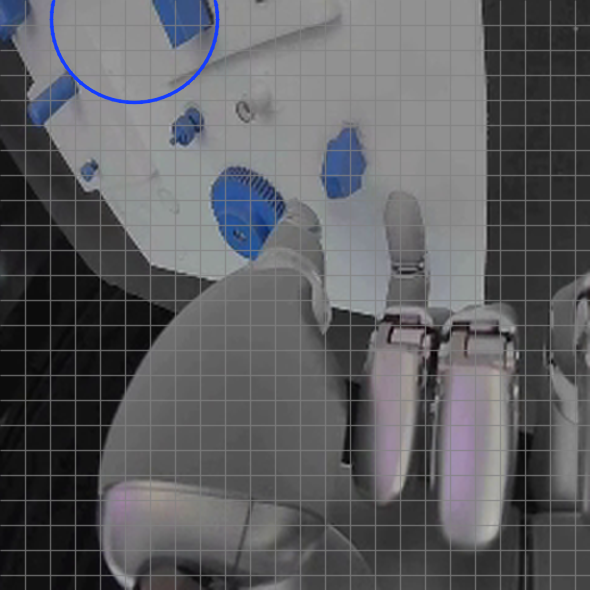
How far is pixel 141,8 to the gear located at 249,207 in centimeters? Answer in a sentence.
The vector from pixel 141,8 to the gear located at 249,207 has a length of 10.8 cm.
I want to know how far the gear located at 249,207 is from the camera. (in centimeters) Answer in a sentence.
Judging by eye, the gear located at 249,207 is 19.0 cm from the camera.
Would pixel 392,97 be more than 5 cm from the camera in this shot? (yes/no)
yes
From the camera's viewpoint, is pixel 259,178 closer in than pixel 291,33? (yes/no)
no
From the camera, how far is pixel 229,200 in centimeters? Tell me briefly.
Pixel 229,200 appears at a camera distance of 19.4 cm.
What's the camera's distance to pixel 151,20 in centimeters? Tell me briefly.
The distance between the lens and pixel 151,20 is 13.9 cm.
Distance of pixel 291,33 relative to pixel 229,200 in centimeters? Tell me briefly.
The distance from pixel 229,200 to pixel 291,33 is 9.2 cm.
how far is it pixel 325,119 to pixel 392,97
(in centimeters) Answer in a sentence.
The actual distance between pixel 325,119 and pixel 392,97 is close to 3.4 cm.
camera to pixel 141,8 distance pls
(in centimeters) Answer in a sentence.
Seen from the camera, pixel 141,8 lies at a depth of 13.5 cm.
